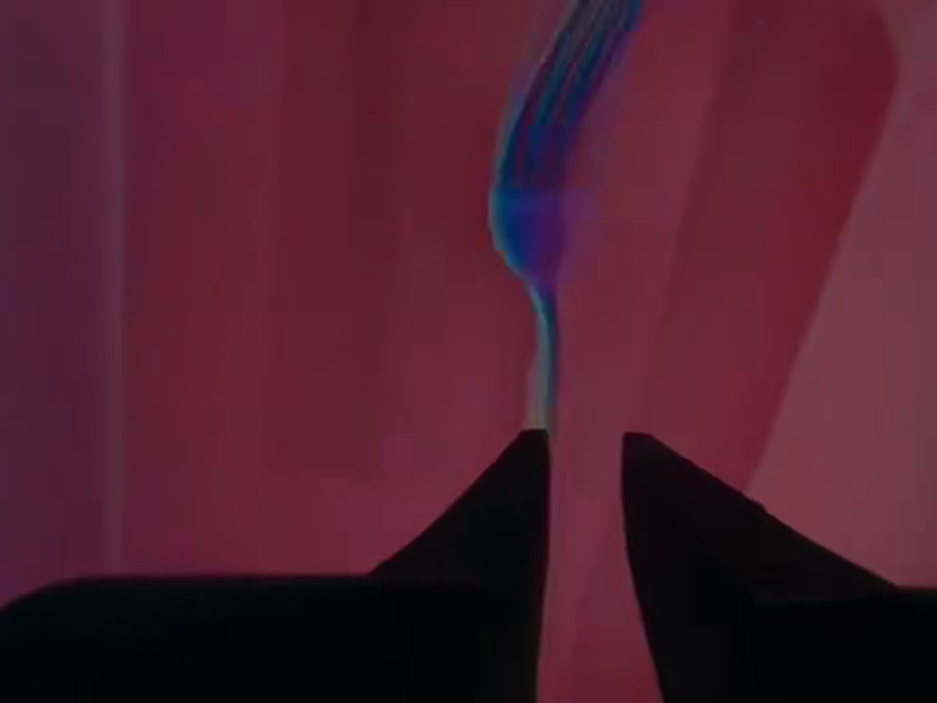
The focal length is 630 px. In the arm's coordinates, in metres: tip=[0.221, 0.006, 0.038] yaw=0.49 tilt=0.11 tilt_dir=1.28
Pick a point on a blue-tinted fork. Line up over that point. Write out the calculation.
Blue-tinted fork: at (543, 235)
Going straight down, the gripper lands at: (566, 372)
Gap right in the image ≈ -0.006 m
Gap up in the image ≈ 0.036 m
Image right, in the arm's axes = (cos(yaw), sin(yaw)) = (cos(0.49), sin(0.49)) = (0.882, 0.471)
Image up, in the arm's axes = (-sin(yaw), cos(yaw)) = (-0.471, 0.882)
Move = gap right × image right + gap up × image up = -0.006 × (0.882, 0.471) + 0.036 × (-0.471, 0.882) = (-0.022, 0.029) m
Goal = tip + move = (0.221, 0.006) + (-0.022, 0.029) = (0.199, 0.035) m
Distance to move = √((-0.022)² + 0.029²) = 0.036 m
Lined up before the move (within 0.02 m)? 0.036 ≥ 0.02, so no
